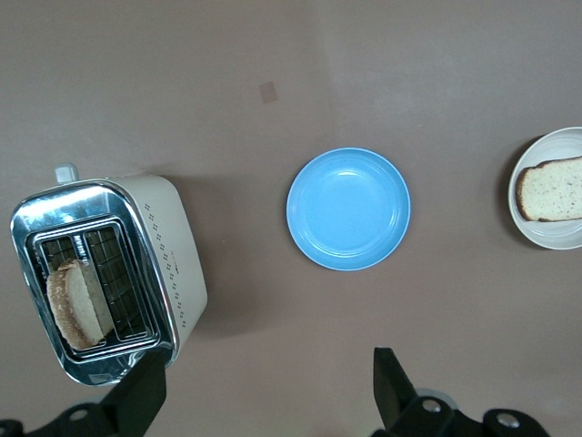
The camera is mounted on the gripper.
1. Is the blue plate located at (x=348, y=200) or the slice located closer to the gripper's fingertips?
The slice.
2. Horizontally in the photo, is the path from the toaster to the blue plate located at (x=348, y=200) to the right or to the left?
Right.
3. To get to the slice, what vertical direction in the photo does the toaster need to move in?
Down.
